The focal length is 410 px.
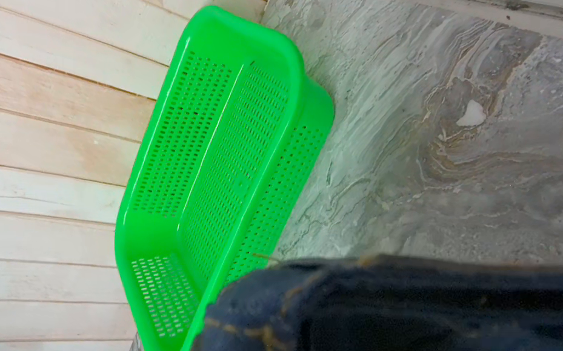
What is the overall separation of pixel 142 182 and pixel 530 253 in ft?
1.518

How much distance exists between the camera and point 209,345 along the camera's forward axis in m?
0.078

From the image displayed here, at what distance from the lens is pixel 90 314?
27.03 inches

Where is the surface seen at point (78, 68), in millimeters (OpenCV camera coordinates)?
(-268, -131, 490)

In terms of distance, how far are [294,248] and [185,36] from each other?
11.44 inches

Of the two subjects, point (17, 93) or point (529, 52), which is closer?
point (529, 52)

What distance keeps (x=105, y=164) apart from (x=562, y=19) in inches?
21.20

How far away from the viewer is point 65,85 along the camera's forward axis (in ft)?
1.610

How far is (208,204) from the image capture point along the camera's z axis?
1.949 ft

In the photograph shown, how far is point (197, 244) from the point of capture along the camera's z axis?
601mm

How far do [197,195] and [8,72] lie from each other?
0.989 feet

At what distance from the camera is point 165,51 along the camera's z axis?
0.542 meters

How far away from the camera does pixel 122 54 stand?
0.513 meters

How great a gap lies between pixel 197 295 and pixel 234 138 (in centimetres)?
20.7

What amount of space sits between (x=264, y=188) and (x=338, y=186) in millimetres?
91

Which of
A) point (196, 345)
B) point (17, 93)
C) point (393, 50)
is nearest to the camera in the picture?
point (196, 345)

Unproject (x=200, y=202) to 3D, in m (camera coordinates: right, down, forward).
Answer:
(-0.128, 0.036, 0.611)

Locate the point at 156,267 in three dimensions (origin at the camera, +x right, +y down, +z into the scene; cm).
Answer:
(-18.5, 12.2, 58.8)

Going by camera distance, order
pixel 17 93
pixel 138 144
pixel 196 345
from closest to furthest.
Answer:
1. pixel 196 345
2. pixel 17 93
3. pixel 138 144

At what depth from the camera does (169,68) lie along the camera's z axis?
54.1 centimetres

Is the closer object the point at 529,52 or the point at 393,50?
the point at 529,52

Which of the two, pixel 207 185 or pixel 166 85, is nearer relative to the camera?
pixel 166 85

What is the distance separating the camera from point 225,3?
558 mm
